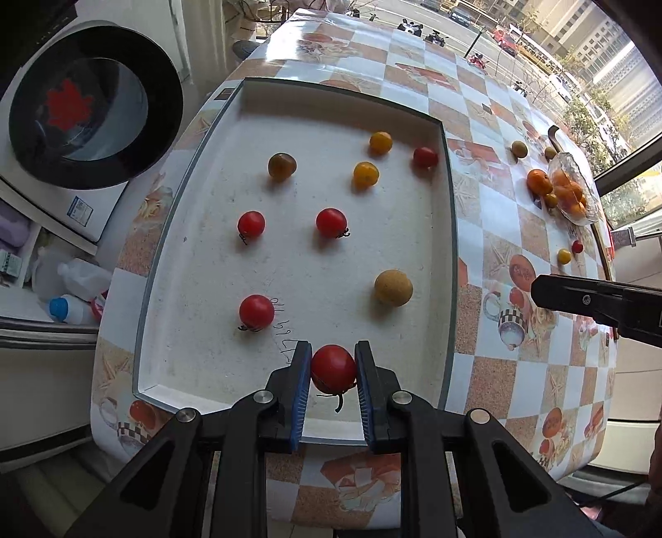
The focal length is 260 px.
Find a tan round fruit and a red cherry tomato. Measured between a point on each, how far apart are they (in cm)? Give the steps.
Tan round fruit: at (392, 287), depth ≈ 16.9 cm
Red cherry tomato: at (334, 367), depth ≈ 10.9 cm
Difference in the image plane ≈ 5.2 cm
Depth difference = 16.9 − 10.9 = 6.0 cm
Distance = √(difference in the image plane² + depth difference²) = √(5.2² + 6.0²) = 7.9 cm
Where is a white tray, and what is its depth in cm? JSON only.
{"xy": [289, 103], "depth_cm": 21.3}
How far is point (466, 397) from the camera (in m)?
0.189
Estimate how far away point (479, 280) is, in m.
0.214
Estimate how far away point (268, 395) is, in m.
0.077
